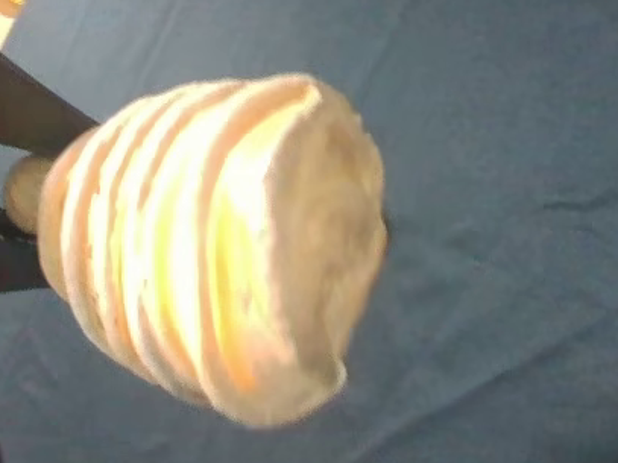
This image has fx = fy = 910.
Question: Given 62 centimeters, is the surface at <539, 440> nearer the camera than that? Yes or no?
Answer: Yes.

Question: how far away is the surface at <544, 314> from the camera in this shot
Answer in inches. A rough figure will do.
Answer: 14 inches.

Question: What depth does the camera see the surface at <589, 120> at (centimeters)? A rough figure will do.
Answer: 38 centimeters.

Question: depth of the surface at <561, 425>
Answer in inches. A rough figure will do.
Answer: 13 inches.

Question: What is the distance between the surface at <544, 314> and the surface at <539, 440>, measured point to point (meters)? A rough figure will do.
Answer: 0.05 meters.

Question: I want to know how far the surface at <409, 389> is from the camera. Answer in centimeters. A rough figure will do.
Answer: 39 centimeters.

